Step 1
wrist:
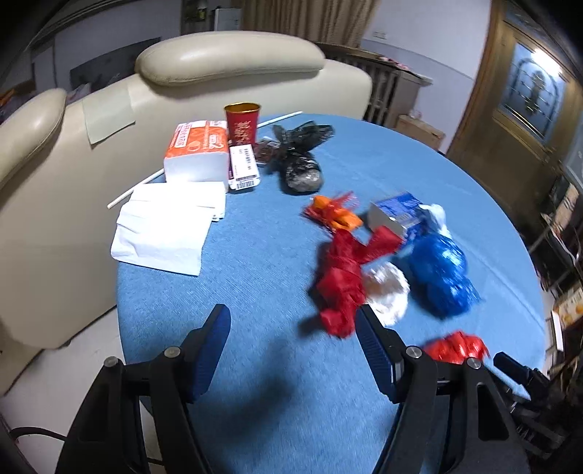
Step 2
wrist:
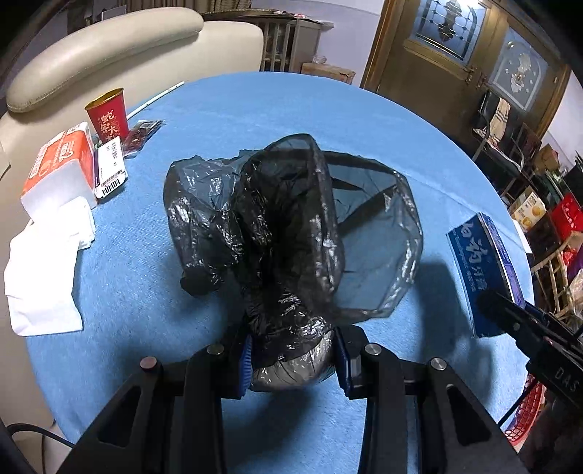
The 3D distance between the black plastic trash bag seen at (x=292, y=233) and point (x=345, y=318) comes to 1.2 inches.
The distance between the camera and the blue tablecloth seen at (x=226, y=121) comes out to 10.5 inches.
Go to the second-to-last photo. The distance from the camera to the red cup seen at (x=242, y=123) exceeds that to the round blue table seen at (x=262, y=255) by 4.0 inches.
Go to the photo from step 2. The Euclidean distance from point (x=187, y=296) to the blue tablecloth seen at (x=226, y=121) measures 9.8 inches.
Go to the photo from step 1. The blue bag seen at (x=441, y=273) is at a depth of 8.0 inches.
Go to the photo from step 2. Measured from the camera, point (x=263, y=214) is 3.2 inches away.
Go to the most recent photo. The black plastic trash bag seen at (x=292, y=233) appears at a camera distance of 2.8 inches.
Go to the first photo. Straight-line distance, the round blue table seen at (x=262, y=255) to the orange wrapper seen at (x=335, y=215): 4.0 inches.
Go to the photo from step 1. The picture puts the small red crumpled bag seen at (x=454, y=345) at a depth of 6.2 inches.
